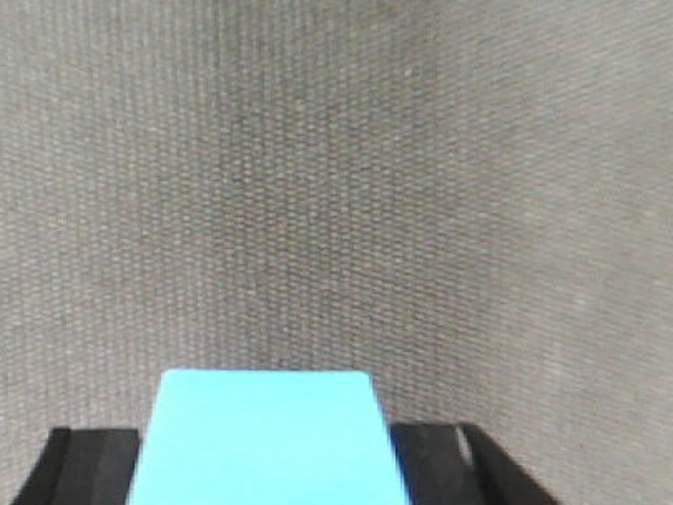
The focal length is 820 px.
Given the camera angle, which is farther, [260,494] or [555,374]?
[555,374]

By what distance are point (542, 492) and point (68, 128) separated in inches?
5.47

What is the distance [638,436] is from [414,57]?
4.05 inches

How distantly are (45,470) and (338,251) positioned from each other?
10.7 cm

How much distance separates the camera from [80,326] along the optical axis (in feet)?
0.64

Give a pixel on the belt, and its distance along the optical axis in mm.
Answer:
(261, 108), 192 mm

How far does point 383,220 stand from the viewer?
0.20m

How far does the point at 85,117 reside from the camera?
19.0cm

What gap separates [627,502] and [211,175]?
12.5cm

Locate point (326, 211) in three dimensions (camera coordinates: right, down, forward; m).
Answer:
(-0.002, -0.009, 0.195)

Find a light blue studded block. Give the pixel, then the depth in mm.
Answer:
(265, 475), 90 mm

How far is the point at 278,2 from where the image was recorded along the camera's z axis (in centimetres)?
18.9

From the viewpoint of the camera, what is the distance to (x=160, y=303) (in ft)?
0.64

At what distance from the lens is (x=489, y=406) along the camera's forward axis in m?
0.20

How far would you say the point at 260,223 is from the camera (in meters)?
0.19

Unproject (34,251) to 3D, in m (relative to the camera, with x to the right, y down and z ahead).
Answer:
(-0.073, 0.000, 0.193)

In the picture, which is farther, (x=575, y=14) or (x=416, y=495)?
(x=575, y=14)

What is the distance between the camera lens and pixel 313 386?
11.2cm
